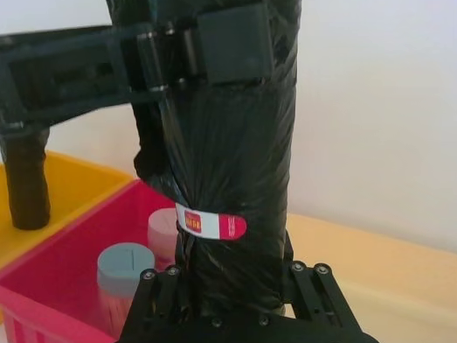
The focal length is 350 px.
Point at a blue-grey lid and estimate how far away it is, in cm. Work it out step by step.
Location: (122, 262)
Opposite edges: (105, 290), (138, 244)
Size in pixels = sqrt((138 - 105)^2 + (290 - 244)^2) = 57 px
True size: about 5.0 cm
Distance = focal length * true size / size in pixels = 350 * 5.0 / 57 = 30.7 cm
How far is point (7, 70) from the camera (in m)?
0.089
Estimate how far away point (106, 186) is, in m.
0.495
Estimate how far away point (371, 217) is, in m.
0.473
